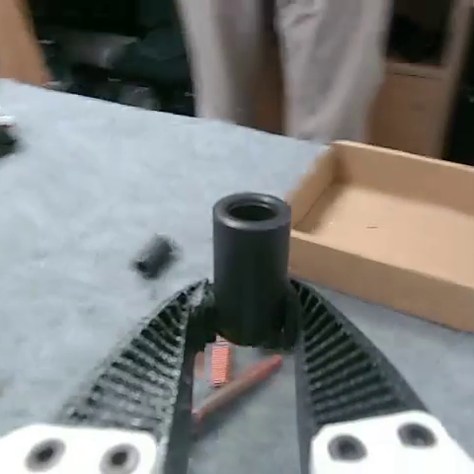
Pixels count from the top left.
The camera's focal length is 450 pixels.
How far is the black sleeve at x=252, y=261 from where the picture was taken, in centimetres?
~11.0 cm.
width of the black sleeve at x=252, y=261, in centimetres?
~1.9 cm.
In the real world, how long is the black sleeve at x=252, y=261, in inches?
~1.7 in.
